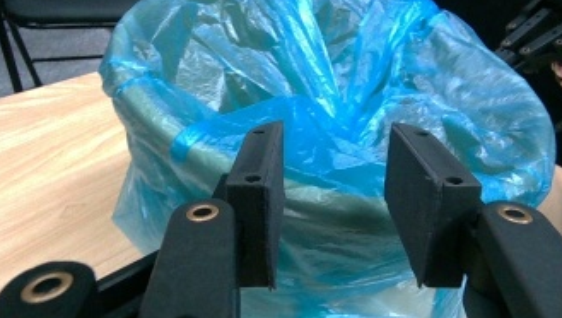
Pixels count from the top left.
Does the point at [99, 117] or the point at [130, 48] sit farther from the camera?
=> The point at [99, 117].
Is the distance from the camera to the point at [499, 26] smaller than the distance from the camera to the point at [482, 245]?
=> No.
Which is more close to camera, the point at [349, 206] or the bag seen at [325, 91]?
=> The point at [349, 206].
